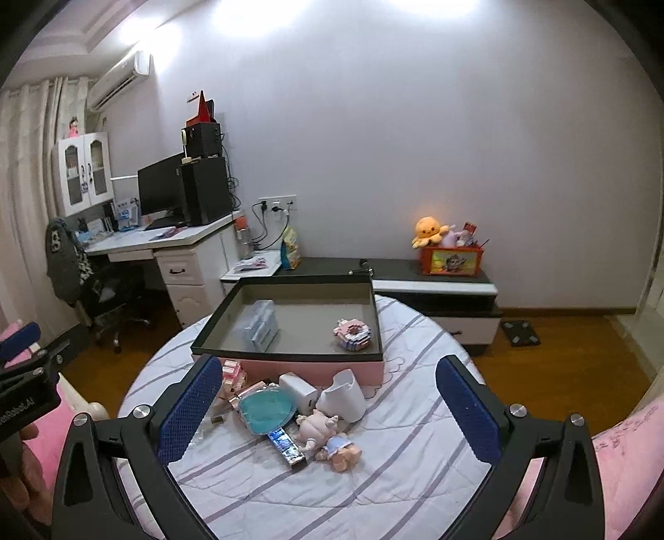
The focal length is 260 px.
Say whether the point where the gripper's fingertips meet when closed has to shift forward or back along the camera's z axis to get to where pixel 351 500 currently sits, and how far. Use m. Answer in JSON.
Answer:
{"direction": "forward", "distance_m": 0.062}

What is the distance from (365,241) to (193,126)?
122.1 cm

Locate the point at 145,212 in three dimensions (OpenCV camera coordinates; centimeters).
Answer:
(-135.6, -54.0, 150.2)

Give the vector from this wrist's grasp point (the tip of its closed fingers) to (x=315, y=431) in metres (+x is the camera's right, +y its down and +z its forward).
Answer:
(-0.014, 0.124, 0.119)

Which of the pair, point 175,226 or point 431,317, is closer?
point 431,317

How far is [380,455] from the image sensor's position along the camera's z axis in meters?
0.239

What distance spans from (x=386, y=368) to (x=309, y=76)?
151.5cm

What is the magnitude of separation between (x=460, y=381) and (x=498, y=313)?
4.440 ft

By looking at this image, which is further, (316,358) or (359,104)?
(359,104)

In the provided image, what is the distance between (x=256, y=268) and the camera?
139.6cm

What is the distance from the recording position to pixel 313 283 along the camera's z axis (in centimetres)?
53.6

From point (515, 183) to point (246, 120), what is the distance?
5.493 feet

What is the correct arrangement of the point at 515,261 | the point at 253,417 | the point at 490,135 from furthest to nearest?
1. the point at 515,261
2. the point at 490,135
3. the point at 253,417

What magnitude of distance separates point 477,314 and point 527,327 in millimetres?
654

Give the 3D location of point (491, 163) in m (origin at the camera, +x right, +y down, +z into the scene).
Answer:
(0.943, -0.697, 1.132)

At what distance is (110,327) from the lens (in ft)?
4.810

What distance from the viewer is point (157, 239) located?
1181 mm

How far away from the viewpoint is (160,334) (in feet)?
5.207

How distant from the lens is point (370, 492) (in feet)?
0.648

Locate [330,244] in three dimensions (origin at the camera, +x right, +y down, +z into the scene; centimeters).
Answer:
(1.9, -25.0, 155.6)

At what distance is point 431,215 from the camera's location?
53.45 inches

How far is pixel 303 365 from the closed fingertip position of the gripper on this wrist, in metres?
0.215

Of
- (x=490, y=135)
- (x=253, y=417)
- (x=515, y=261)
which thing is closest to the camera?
(x=253, y=417)

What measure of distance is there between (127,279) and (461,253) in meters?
2.227

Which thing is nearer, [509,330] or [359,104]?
[359,104]

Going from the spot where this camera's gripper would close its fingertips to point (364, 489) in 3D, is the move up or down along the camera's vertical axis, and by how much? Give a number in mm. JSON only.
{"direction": "down", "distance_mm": 176}

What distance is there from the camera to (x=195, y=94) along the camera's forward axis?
1.007m
